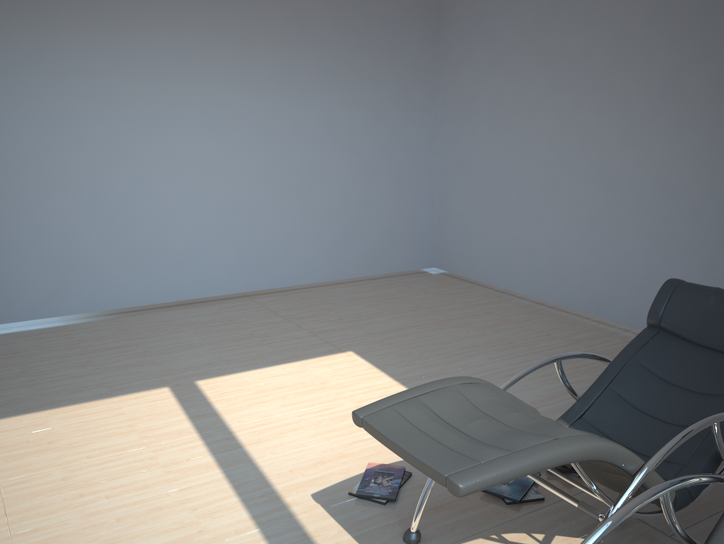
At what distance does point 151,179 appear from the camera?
6.11m

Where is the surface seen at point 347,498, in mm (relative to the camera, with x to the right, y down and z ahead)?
(-69, 1050, 3240)

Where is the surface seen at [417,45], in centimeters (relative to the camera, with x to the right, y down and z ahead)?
(59, -239, 730)

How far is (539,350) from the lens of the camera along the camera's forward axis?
17.4 ft

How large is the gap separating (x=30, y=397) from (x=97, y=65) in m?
2.83

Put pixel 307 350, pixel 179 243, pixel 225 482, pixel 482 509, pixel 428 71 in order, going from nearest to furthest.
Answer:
1. pixel 482 509
2. pixel 225 482
3. pixel 307 350
4. pixel 179 243
5. pixel 428 71

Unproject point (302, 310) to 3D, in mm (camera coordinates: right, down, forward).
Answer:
(-542, 349, 6330)

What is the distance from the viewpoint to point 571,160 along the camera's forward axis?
6117mm

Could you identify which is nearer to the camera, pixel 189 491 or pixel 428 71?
pixel 189 491

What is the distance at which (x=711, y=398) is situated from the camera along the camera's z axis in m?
2.95

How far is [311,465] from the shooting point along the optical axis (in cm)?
355

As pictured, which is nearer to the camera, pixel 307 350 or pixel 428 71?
pixel 307 350

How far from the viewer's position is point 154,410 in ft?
13.7

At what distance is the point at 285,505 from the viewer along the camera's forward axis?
3183 mm

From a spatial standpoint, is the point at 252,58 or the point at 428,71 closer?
the point at 252,58

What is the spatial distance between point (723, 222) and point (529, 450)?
361 cm

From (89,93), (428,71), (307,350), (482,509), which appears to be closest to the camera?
(482,509)

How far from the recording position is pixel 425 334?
5684 mm

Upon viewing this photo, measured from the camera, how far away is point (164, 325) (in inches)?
230

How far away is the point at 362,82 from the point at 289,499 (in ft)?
15.9

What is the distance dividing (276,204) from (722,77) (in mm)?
3947

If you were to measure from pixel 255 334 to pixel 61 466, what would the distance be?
228 centimetres

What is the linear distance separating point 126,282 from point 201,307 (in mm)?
691
